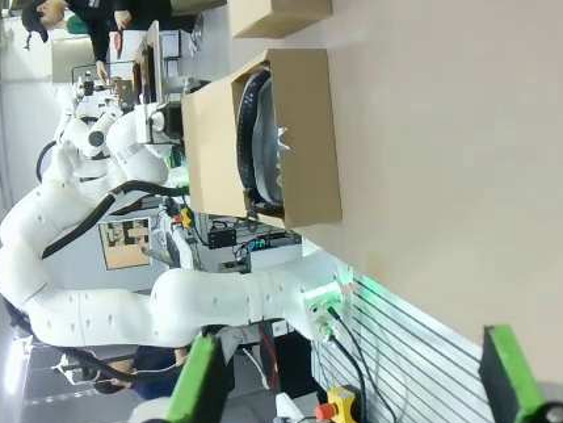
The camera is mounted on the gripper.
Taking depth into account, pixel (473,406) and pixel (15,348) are 4784 mm apart.
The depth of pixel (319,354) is 1140 mm.
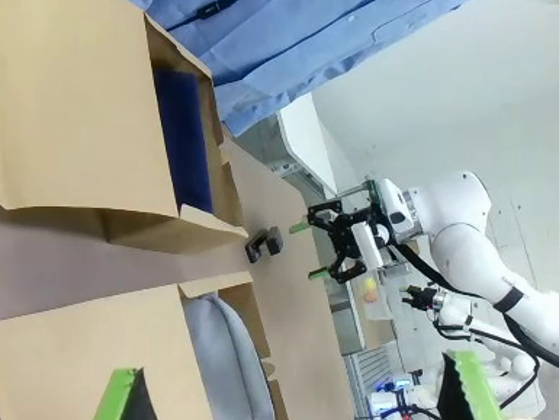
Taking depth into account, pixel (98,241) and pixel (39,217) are 80 mm apart.
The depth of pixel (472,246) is 846 mm.
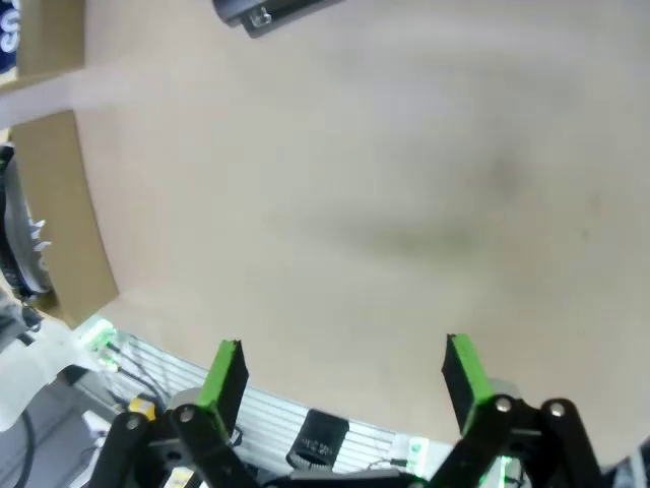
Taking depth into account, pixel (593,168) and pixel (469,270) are 120 mm apart.
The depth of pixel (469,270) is 260 mm.
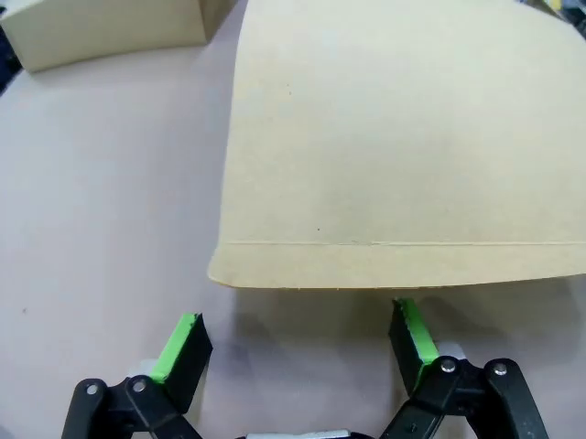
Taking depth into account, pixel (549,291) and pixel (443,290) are 73 mm apart.
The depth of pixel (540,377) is 124 mm.
